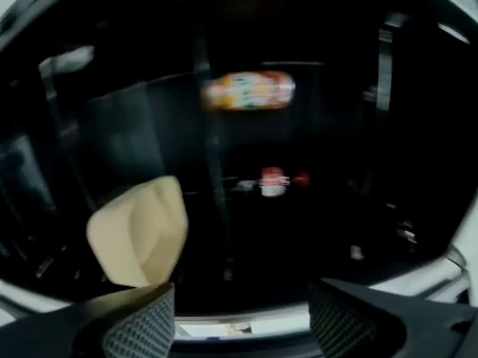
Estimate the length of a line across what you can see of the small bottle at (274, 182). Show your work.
True span ≈ 5.9 cm
Opposite edges: (274, 167), (274, 197)
Span in pixels = 197 - 167 = 30 px
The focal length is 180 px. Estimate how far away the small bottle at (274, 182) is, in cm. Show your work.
Distance = focal length * true span / span in pixels = 180 * 5.9 / 30 = 35.4 cm
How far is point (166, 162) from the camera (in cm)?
40.0
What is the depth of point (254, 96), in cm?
27.6
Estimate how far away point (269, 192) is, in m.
0.341
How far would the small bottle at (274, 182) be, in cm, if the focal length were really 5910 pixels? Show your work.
Distance = focal length * true span / span in pixels = 5910 * 5.9 / 30 = 1162.3 cm
